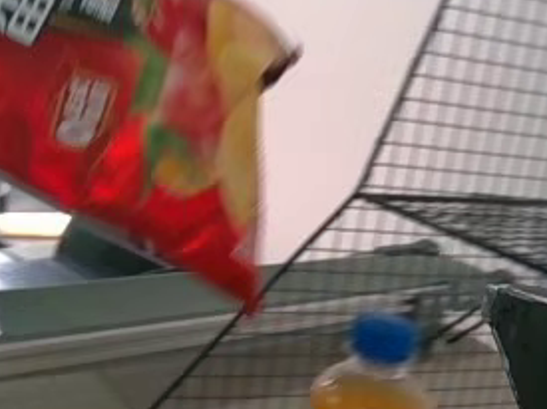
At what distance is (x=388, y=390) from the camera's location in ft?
1.160

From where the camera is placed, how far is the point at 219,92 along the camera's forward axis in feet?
0.886

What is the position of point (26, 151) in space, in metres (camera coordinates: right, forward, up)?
(-0.074, 0.229, 0.016)

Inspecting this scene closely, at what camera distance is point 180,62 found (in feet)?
0.870

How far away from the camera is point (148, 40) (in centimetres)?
26.0

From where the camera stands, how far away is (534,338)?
0.319ft

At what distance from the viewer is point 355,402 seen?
351mm

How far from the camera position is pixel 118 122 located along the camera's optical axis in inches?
9.75

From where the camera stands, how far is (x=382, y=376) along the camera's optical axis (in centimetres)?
35.4

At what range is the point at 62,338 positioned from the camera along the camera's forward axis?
0.485m

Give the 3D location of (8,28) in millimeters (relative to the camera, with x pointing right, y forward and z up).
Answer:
(-81, 232, 54)

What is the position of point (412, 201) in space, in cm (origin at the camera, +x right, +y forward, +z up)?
(7.7, 45.4, 0.2)
